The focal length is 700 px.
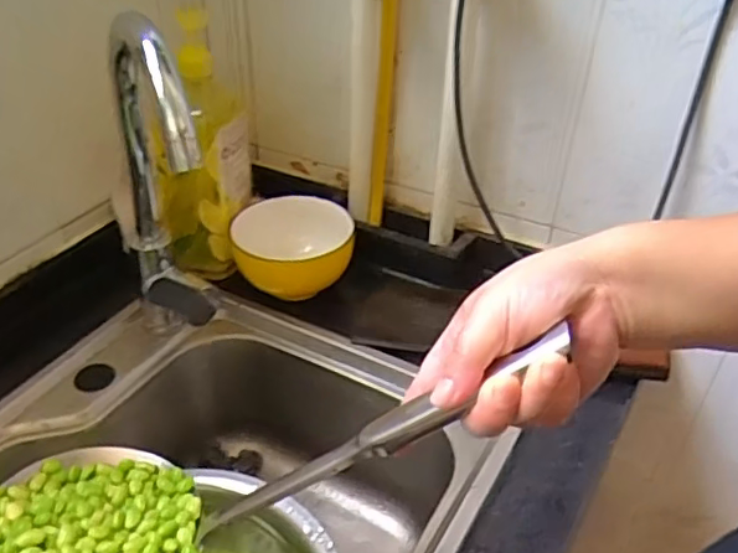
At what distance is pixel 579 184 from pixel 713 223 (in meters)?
0.355

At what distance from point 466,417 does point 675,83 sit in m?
0.431

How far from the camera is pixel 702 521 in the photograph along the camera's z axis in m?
0.882

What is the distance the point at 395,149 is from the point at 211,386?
34.5 centimetres

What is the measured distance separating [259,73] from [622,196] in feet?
1.582

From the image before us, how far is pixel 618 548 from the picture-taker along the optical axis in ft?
3.146

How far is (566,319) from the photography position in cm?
34.1

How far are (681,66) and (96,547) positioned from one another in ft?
1.969

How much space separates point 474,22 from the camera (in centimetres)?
71.5

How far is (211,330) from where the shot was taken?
2.435ft

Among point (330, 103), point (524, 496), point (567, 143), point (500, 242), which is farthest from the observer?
point (330, 103)

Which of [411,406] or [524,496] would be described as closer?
[411,406]

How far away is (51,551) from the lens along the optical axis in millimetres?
391

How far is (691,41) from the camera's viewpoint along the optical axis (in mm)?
627

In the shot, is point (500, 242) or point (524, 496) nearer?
point (524, 496)

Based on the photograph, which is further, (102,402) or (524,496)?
(102,402)

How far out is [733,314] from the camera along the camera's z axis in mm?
360

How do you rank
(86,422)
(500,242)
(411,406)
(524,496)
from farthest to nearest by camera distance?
(500,242) > (86,422) > (524,496) > (411,406)

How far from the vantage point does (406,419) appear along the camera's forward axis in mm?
364

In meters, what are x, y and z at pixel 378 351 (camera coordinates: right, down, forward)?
(0.009, 0.075, 0.693)

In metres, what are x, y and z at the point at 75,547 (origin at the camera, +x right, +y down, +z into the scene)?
(-0.177, 0.164, 0.397)

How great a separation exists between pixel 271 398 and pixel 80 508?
1.132 ft

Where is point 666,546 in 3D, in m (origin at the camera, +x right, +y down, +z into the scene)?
(0.387, 0.354, 0.929)
